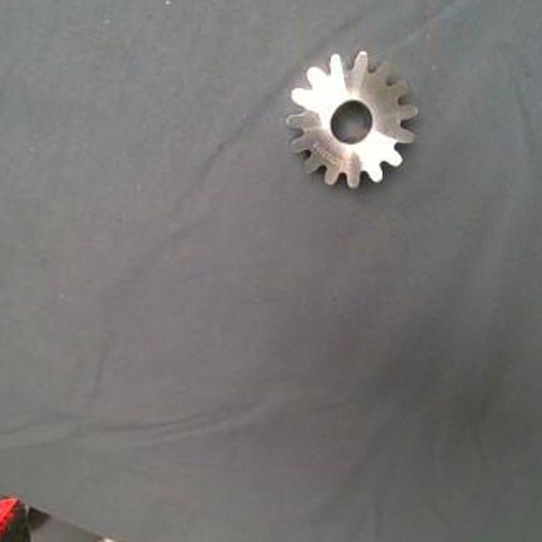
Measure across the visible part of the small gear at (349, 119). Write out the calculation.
Actual span ≈ 5.1 cm
Endpoints: (309, 71), (387, 164)
Span in pixels = √((387 − 309)² + (164 − 71)²) = 121 px
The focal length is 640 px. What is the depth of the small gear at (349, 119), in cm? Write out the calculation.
Depth = focal length × actual span ÷ span in pixels = 640 × 5.1 ÷ 121 = 27.0 cm
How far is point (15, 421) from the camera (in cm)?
33.9
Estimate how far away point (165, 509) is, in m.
0.363
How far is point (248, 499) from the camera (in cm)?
36.0
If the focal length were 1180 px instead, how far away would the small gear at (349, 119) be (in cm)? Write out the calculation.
Depth = focal length × actual span ÷ span in pixels = 1180 × 5.1 ÷ 121 = 49.7 cm
